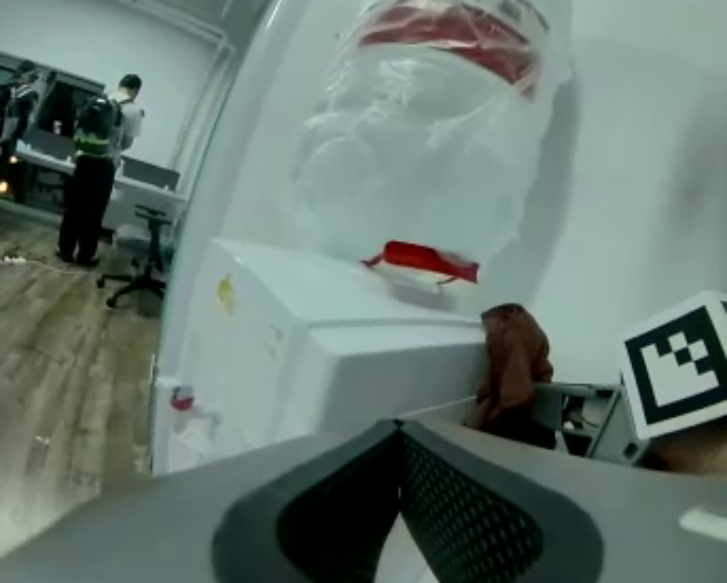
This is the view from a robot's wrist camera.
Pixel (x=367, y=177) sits 9 inches from the camera.
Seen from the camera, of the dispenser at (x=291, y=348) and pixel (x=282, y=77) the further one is pixel (x=282, y=77).
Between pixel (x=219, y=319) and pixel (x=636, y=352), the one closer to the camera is pixel (x=636, y=352).
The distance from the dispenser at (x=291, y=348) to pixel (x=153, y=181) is 154 inches.
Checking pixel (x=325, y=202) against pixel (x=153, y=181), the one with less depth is pixel (x=325, y=202).
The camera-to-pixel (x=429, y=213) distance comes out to 10 inches.
